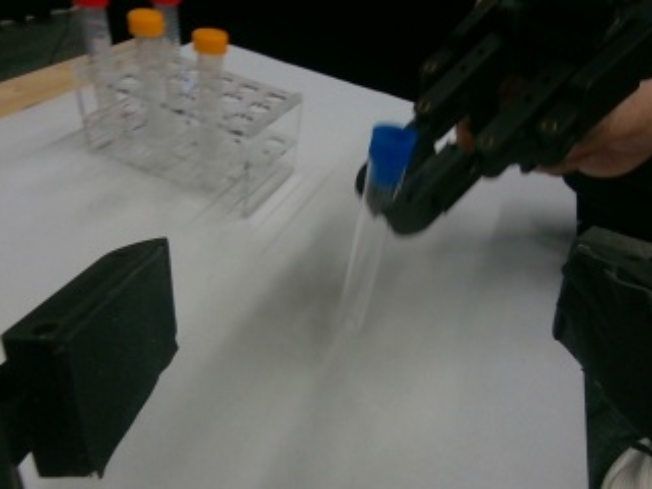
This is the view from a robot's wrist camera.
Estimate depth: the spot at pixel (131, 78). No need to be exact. 331 mm
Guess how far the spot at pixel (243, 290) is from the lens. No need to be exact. 282 mm
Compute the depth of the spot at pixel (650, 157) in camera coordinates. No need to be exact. 251 mm
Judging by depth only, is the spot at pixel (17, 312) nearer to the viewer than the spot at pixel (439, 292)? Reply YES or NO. YES
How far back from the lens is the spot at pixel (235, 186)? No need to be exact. 339 mm
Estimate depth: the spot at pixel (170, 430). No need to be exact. 209 mm
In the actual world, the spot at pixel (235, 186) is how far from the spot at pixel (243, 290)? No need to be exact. 94 mm
